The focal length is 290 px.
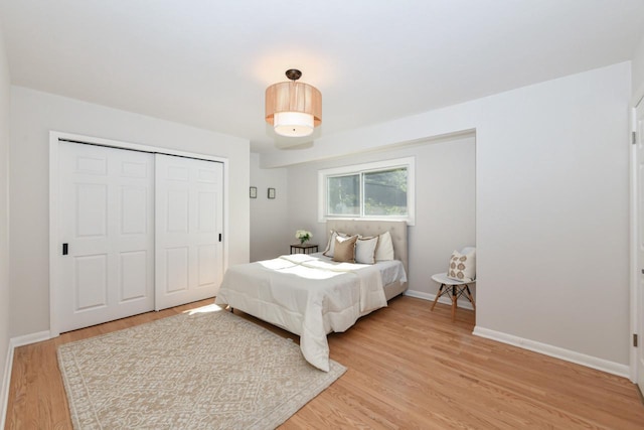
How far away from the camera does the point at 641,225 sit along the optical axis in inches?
81.3

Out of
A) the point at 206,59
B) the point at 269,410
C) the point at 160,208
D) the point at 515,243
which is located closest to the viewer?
the point at 269,410

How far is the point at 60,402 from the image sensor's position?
6.37 feet

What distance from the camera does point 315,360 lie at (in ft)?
7.61

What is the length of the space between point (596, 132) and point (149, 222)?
465 cm

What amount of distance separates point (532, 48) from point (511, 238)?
1608mm

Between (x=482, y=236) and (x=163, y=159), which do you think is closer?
(x=482, y=236)

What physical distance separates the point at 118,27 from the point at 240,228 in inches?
121

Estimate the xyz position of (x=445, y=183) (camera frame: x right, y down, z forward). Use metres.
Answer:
(1.70, -0.43, 3.99)

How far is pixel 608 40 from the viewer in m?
2.00

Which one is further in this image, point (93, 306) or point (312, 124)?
point (93, 306)

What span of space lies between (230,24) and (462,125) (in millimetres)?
2456

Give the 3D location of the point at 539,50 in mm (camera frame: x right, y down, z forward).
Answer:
(1599, -1204, 2129)

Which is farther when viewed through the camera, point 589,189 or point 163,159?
point 163,159

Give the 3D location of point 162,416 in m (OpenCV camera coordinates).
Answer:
(-0.98, 1.24, 1.79)

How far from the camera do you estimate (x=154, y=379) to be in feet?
7.13

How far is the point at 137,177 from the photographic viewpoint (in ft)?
11.6

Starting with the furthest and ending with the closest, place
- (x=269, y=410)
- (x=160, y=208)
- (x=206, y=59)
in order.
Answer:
(x=160, y=208) → (x=206, y=59) → (x=269, y=410)

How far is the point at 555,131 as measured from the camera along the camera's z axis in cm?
255

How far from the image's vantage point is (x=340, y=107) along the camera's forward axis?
3.25 meters

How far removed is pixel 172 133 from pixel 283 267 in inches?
89.8

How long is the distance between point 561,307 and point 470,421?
1.48m

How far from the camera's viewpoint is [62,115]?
9.80ft
